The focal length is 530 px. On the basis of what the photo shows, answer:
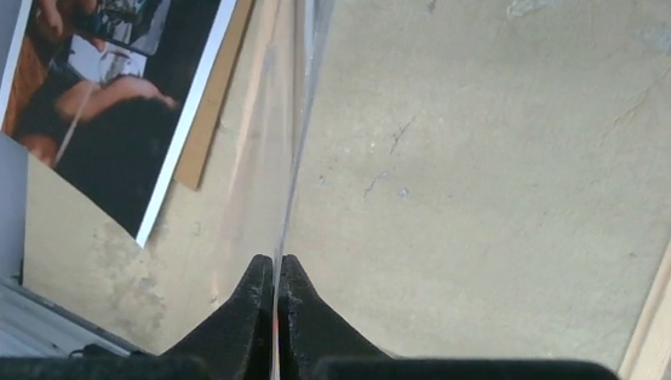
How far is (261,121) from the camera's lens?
0.461m

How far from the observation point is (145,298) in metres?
0.543

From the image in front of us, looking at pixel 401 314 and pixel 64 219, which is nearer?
pixel 401 314

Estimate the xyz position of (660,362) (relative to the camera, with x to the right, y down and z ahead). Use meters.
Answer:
(0.202, 0.108, 0.343)

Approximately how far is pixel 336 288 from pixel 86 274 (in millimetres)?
325

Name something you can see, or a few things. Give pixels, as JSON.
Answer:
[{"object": "clear pane", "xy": [297, 95]}]

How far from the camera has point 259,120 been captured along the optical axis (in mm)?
462

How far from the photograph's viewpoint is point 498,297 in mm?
384

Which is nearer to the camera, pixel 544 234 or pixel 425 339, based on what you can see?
pixel 544 234

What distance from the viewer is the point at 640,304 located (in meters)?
0.346

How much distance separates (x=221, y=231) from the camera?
1.606 ft

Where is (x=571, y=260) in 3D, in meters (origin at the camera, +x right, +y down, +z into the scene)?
(0.154, 0.047, 0.362)

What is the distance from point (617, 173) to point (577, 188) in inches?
0.94

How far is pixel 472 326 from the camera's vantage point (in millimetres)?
392

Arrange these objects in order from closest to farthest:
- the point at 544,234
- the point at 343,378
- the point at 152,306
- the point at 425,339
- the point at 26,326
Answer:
the point at 343,378 → the point at 544,234 → the point at 425,339 → the point at 152,306 → the point at 26,326

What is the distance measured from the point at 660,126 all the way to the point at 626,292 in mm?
104

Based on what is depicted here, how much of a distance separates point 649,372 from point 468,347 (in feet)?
0.366

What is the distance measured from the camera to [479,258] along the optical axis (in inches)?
15.26
